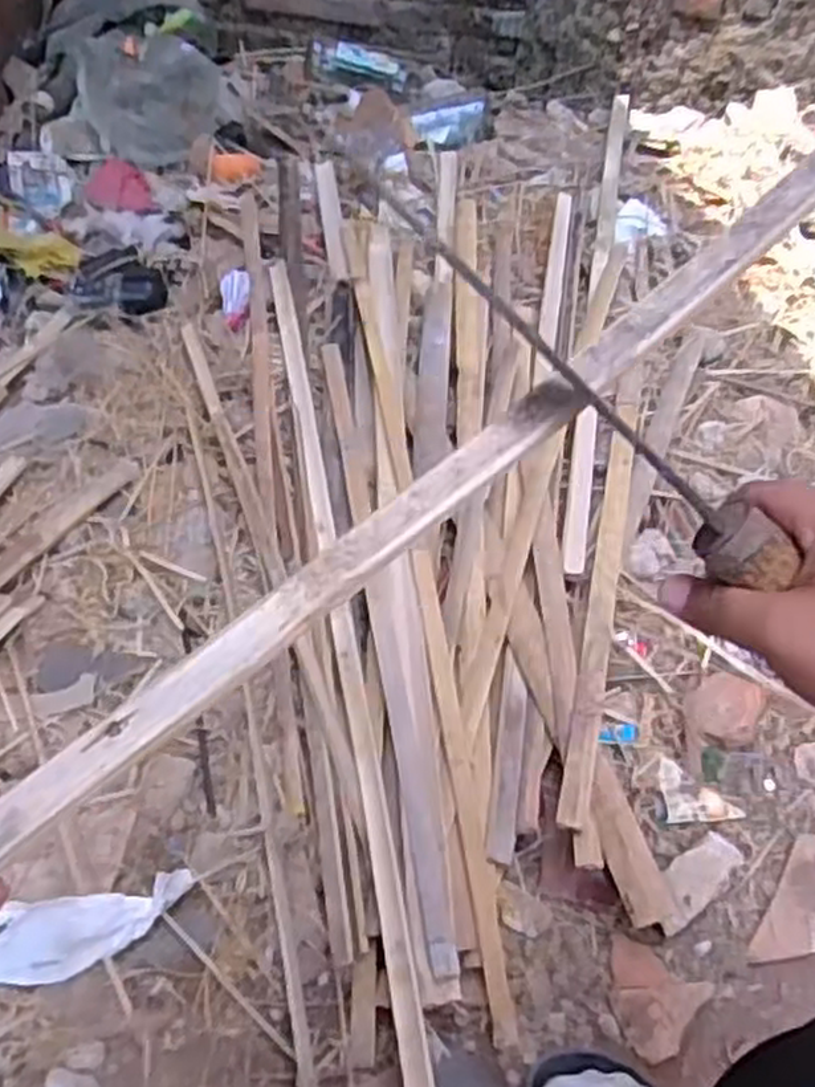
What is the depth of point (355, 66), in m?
1.387
